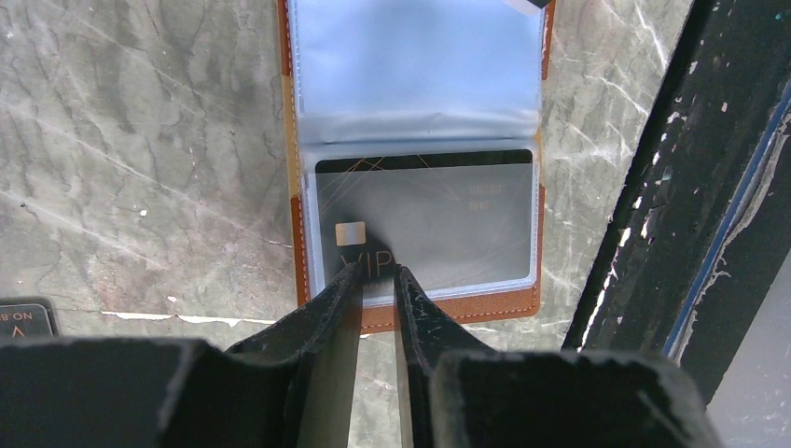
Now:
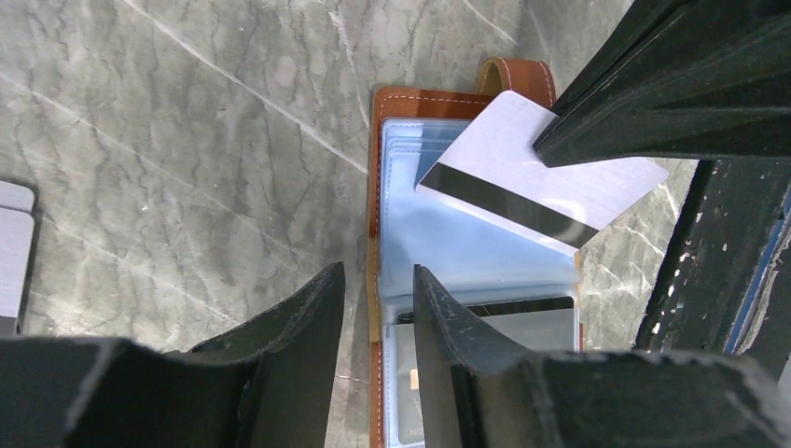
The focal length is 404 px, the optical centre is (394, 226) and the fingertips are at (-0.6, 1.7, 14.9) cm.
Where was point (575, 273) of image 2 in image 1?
[532, 125]
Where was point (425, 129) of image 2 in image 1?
out of view
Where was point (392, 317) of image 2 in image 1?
[311, 165]
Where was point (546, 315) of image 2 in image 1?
[497, 171]
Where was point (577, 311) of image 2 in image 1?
[537, 167]
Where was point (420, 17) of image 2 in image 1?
out of view
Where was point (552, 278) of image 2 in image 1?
[504, 129]
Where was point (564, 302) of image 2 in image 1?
[521, 156]
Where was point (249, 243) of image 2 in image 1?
[143, 82]
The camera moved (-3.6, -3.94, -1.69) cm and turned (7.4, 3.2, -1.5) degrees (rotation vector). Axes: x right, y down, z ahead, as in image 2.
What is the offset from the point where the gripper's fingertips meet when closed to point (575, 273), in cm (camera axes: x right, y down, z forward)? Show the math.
In image 1: (532, 125)
Lens distortion: small
With the camera's turn undone = (532, 125) rotated by (-7.4, -3.2, 1.5) degrees = (506, 183)
Parallax in y = 183 - 273 = -90 px
Pixels from centre = 183 - 226 = -43 px
Depth = (focal length * move down - pixels from centre * move ahead) / parallax = (404 * (-3.94) - (-43) * (-1.69)) / (-90) = (-1591.76 - 72.67) / (-90) = -1664.43 / (-90) = 18.5 cm
Right of the camera = (x - centre x) * depth / focal length = (575 - 394) * 18.5 / 404 = 8.3 cm
Down from the camera = (y - centre y) * depth / focal length = (273 - 226) * 18.5 / 404 = 2.2 cm
From the fingertips = (right, down, depth) - fingertips = (8.3, 2.2, 18.5) - (-0.6, 1.7, 14.9) = (8.9, 0.5, 3.6) cm
Between the fingers? no
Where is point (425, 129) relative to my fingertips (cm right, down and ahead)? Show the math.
In image 1: out of view, so can't triangulate
Depth by eye: about 15.3 cm
Right of the camera = (x - centre x) * depth / focal length = (425 - 394) * 15.3 / 404 = 1.2 cm
Down from the camera = (y - centre y) * depth / focal length = (129 - 226) * 15.3 / 404 = -3.7 cm
From the fingertips = (right, down, depth) - fingertips = (1.2, -3.7, 15.3) - (-0.6, 1.7, 14.9) = (1.8, -5.4, 0.4) cm
Between the fingers? no
